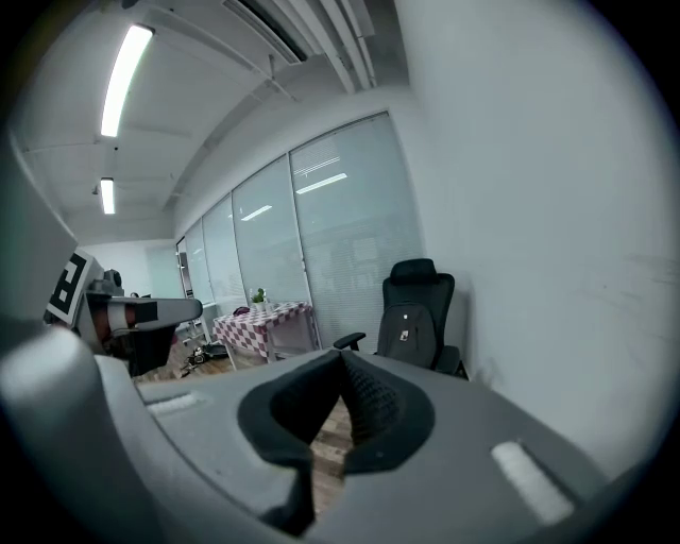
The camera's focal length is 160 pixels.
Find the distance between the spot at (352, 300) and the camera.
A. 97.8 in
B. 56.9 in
B.
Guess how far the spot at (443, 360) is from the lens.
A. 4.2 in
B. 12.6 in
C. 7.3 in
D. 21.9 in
D.
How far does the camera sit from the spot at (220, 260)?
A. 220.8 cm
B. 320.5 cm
A.
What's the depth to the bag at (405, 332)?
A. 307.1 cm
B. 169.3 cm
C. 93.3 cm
C.
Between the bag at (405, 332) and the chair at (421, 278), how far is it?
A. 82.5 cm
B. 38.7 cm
B.
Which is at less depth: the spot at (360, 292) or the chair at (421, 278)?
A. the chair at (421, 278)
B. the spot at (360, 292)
A.
